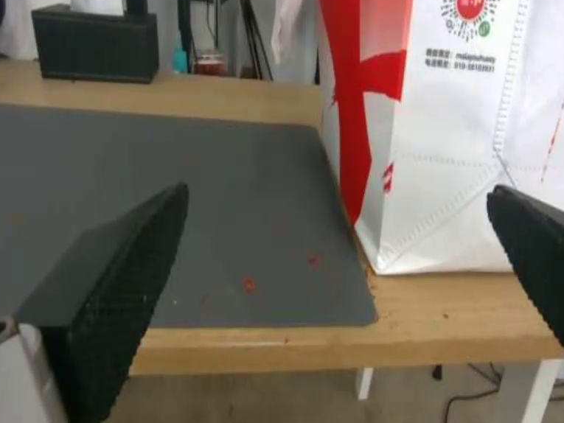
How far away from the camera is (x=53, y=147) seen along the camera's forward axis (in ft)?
1.592

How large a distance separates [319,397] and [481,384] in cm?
64.6

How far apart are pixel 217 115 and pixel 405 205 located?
16.41 inches

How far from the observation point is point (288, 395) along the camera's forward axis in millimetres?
1204

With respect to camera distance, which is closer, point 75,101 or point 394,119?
point 394,119

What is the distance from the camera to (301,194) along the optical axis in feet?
1.461

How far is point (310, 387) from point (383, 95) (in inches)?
42.74

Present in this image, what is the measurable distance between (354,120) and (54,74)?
0.642 metres

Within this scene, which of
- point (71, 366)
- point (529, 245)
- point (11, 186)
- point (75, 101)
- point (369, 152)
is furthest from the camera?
point (75, 101)

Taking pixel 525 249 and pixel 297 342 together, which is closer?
pixel 525 249

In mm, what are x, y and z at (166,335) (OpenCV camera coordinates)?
(-85, 69, 276)

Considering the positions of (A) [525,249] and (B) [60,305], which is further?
(A) [525,249]

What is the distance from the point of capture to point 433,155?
0.291 meters

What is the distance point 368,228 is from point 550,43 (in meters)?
0.185

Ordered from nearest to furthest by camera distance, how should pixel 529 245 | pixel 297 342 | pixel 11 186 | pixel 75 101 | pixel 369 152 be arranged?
pixel 529 245, pixel 297 342, pixel 369 152, pixel 11 186, pixel 75 101

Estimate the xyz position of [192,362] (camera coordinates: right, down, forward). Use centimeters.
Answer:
(-6.7, 8.5, 27.6)

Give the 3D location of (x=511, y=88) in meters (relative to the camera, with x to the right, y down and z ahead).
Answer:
(0.184, -0.074, 0.270)

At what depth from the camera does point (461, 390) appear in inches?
51.39

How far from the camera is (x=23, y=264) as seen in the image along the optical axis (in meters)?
0.315

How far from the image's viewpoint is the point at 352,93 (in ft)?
1.052

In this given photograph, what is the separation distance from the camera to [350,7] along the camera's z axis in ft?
0.986

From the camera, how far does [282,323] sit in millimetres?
287

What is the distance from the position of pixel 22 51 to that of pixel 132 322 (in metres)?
0.914
